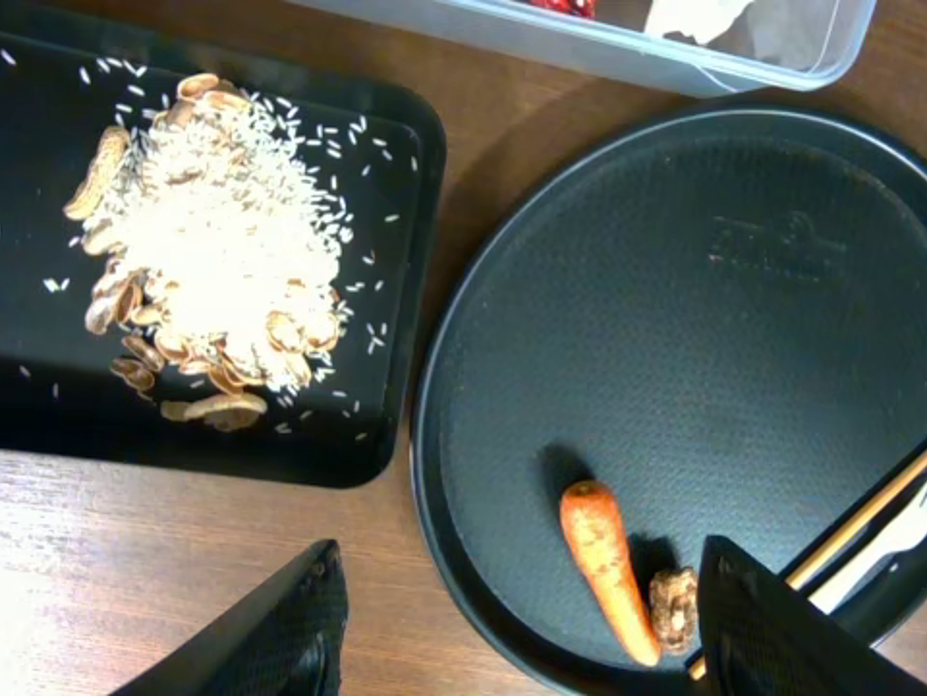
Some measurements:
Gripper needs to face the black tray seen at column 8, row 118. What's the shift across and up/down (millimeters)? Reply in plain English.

The end effector points straight at the black tray seen at column 8, row 118 after shifting 234 mm to the left and 42 mm up.

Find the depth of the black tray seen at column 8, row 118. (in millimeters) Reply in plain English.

From the viewpoint of this photo, the black tray seen at column 8, row 118 is 280 mm away.

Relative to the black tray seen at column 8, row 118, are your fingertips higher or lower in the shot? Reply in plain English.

In the shot, the fingertips appear lower than the black tray seen at column 8, row 118.

